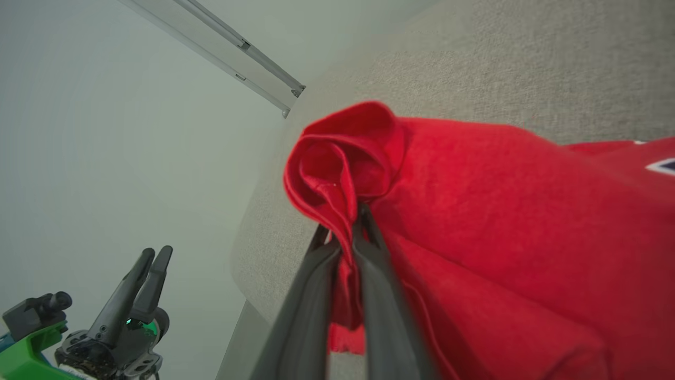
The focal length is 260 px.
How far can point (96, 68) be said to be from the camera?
2.128ft

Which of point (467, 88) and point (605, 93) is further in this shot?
point (467, 88)

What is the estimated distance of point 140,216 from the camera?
676 millimetres

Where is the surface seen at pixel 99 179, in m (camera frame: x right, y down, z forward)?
(-0.606, -0.023, 0.642)

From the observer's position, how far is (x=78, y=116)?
2.065ft

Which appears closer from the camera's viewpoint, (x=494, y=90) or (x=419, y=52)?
(x=494, y=90)

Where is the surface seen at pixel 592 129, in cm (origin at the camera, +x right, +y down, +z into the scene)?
(12.1, -2.8, 11.9)

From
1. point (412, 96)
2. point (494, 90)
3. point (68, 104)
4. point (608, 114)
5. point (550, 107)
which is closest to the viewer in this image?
point (608, 114)

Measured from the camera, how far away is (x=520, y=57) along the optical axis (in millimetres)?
160

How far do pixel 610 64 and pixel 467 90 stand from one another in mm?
75

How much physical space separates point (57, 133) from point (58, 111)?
2.21 inches

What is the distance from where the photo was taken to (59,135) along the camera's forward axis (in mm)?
614

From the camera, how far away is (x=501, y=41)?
175 millimetres

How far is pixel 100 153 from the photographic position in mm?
646

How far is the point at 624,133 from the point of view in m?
0.109

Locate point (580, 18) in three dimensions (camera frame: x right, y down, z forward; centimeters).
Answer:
(13.9, -9.7, 14.0)

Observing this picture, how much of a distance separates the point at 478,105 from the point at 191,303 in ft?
2.819

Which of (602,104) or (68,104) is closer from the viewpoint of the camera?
(602,104)

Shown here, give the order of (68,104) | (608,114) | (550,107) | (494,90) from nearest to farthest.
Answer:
(608,114)
(550,107)
(494,90)
(68,104)

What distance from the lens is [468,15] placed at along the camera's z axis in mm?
211

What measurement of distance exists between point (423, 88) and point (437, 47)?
0.041 meters

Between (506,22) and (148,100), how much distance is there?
2.753ft

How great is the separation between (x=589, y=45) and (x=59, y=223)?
97.0 centimetres
